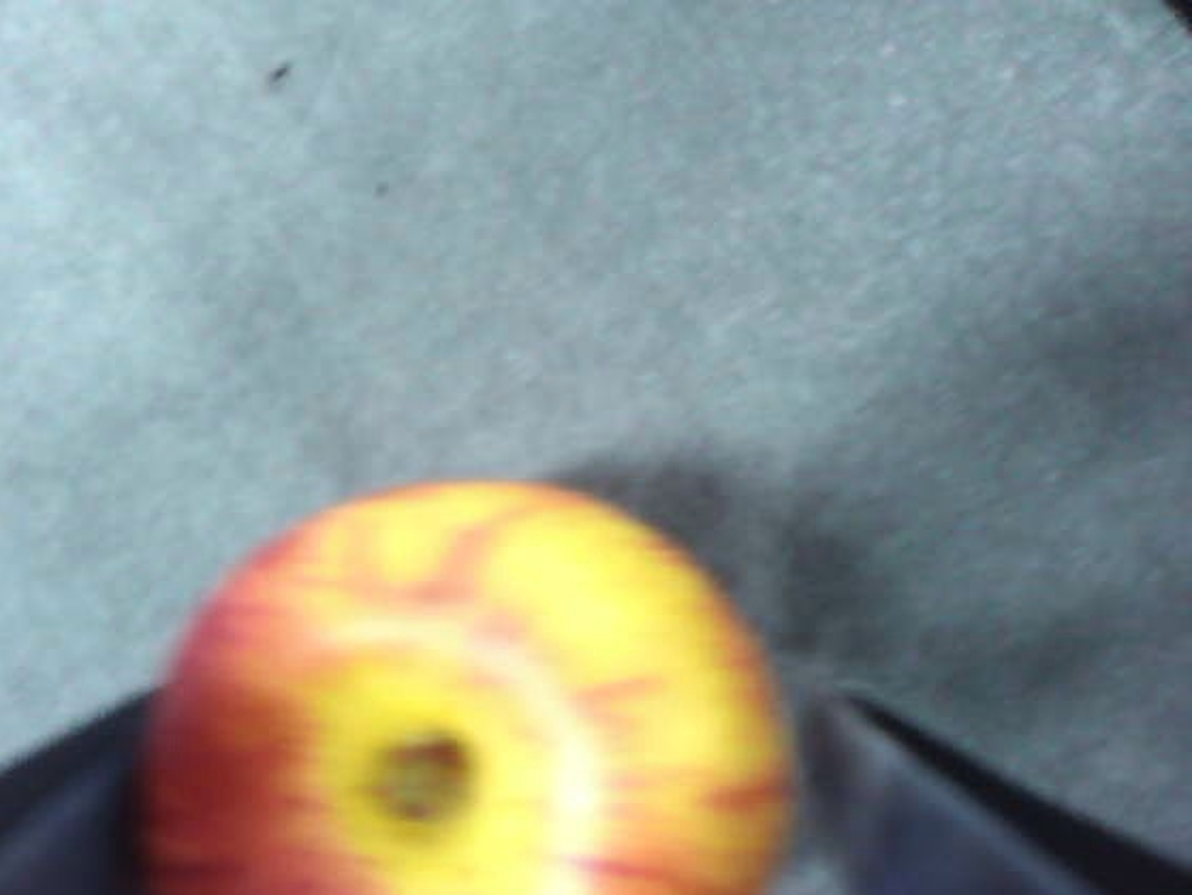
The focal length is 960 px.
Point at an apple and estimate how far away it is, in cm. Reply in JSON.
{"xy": [468, 725], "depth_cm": 8.8}
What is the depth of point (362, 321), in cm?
15.6
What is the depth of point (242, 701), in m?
0.09
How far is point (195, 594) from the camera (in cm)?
16.1
